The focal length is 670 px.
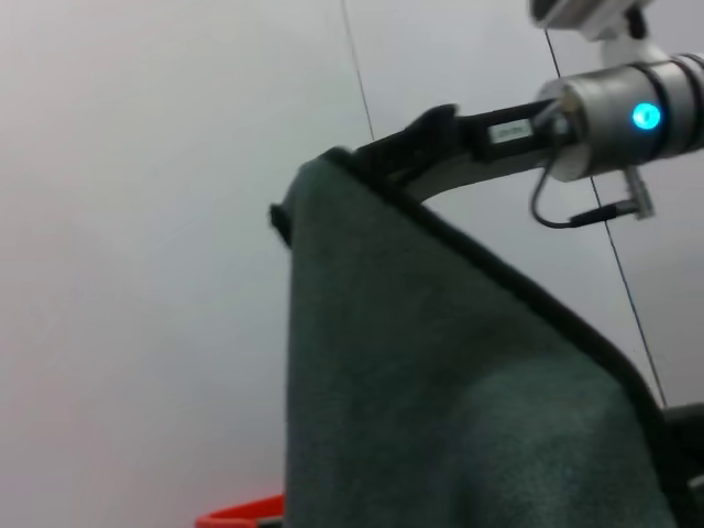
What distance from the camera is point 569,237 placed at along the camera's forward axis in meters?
0.771

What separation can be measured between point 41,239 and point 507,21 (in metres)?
0.613

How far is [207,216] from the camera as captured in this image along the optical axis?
53.7 centimetres

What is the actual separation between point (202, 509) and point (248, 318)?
5.67 inches

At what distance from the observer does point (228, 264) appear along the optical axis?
536 millimetres

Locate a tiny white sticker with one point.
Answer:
(508, 132)

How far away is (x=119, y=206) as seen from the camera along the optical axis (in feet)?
1.644

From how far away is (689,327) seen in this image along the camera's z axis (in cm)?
74.3

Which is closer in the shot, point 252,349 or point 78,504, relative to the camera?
point 78,504

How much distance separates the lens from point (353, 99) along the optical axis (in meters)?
0.655

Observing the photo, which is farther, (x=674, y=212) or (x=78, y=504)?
(x=674, y=212)

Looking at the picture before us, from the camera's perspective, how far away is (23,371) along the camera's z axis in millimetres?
439

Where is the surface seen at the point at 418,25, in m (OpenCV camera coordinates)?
(0.081, -0.264, 0.736)

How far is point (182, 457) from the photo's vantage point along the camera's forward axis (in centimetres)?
47.7

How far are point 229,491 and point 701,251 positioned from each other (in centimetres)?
55.8

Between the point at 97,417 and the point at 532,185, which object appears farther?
the point at 532,185

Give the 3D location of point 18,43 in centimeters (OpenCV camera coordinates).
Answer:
(-23.7, -16.3, 49.2)

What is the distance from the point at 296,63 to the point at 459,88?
0.677 feet
